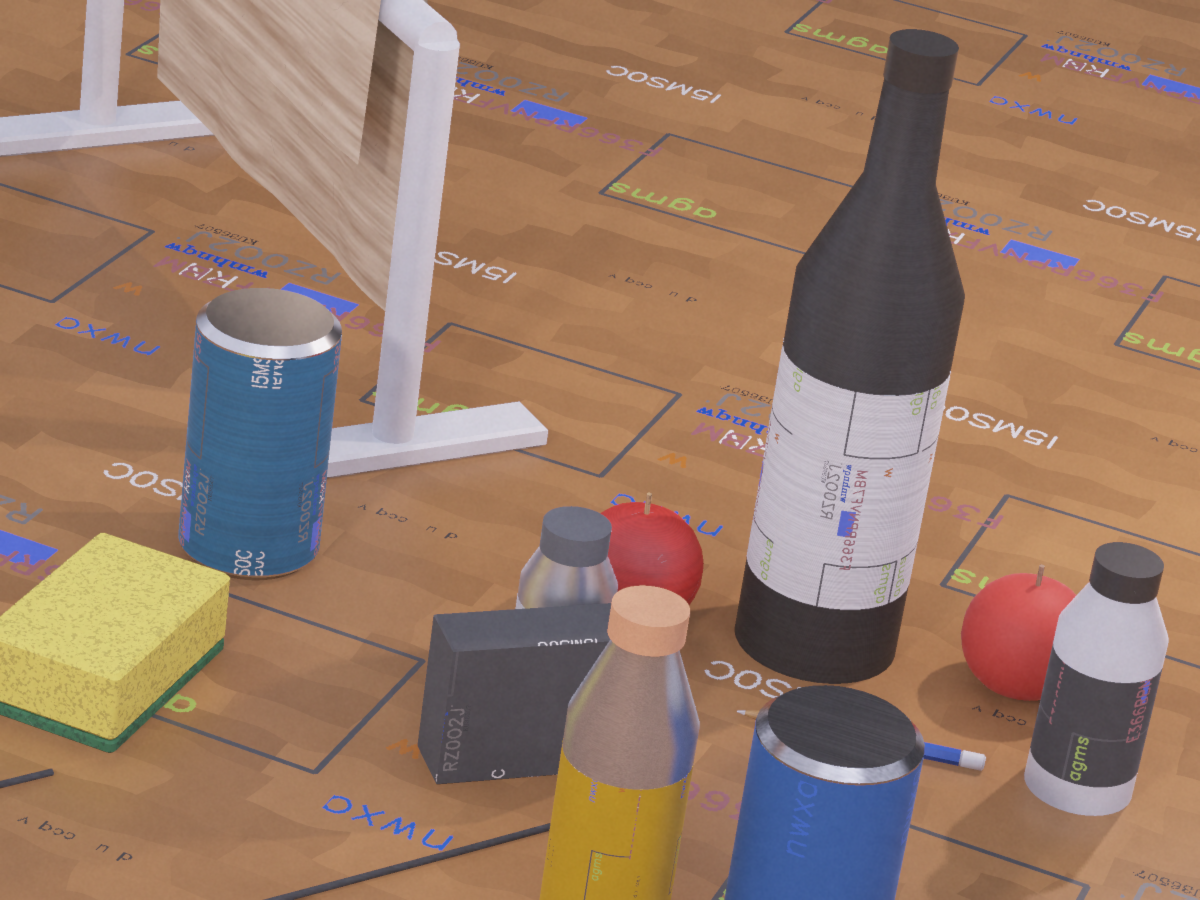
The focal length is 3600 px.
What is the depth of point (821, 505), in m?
1.605
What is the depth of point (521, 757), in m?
1.540
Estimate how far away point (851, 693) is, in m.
1.408
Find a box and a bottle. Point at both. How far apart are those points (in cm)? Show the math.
Box: at (505, 689), depth ≈ 152.0 cm
Bottle: at (859, 398), depth ≈ 157.7 cm
Difference in the image plane ≈ 19.7 cm
Depth difference = 157.7 - 152.0 = 5.7 cm
Distance = sqrt(difference in the image plane^2 + depth difference^2) = sqrt(19.7^2 + 5.7^2) = 20.5 cm
